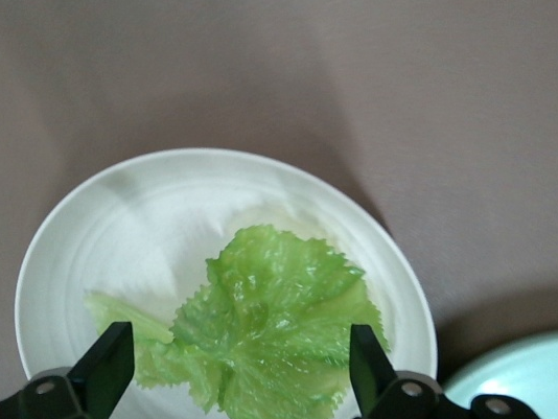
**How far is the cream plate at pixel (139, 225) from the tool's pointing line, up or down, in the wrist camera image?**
Just 4.2 cm up.

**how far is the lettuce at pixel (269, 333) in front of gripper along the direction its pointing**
I'd say 5.1 cm.

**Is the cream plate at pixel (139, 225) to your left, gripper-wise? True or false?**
True.

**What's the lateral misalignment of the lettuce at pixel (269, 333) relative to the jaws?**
Roughly 1.2 cm to the right for the lettuce at pixel (269, 333).

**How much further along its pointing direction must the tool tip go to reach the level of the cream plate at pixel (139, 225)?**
That'd be 5.8 cm.

